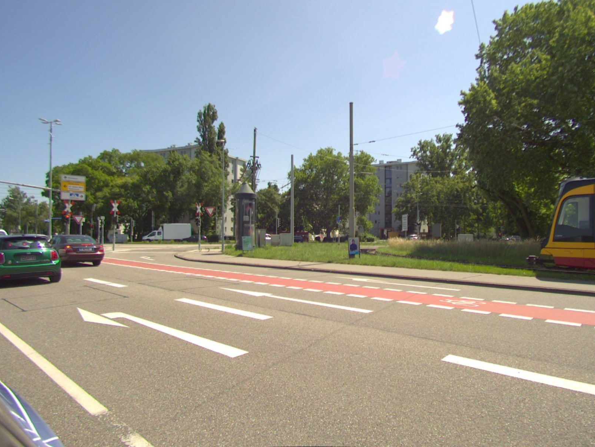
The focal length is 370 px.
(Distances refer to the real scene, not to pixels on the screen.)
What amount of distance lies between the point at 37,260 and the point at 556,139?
28.3 m

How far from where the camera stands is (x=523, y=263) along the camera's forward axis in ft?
54.2

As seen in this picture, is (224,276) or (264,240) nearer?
(224,276)

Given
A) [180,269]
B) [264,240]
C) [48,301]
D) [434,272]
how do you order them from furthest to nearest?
[264,240] > [180,269] > [434,272] > [48,301]

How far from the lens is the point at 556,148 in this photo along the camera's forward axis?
78.5 feet

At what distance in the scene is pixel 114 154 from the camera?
77.8 metres

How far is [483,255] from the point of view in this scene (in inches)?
770

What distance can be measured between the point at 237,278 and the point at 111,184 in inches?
2675

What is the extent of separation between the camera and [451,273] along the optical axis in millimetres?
13533

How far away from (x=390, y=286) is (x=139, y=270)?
35.7 ft

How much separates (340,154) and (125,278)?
215ft

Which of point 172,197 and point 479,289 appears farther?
point 172,197

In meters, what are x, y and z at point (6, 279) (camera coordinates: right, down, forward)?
(-7.98, 1.49, 10.58)

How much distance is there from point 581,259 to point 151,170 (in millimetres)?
65995

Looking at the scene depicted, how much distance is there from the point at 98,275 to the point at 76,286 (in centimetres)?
289

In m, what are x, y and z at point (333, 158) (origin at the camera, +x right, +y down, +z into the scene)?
(7.28, -12.72, 74.41)

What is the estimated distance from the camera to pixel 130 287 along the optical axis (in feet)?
34.4

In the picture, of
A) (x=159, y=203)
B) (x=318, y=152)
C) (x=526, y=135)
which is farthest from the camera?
(x=318, y=152)

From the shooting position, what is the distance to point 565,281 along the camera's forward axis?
438 inches

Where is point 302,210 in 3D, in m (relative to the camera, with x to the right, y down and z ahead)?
(1.14, -2.71, 79.17)

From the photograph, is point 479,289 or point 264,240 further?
point 264,240

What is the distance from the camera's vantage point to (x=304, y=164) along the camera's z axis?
76.7m

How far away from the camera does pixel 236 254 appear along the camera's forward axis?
2559 centimetres
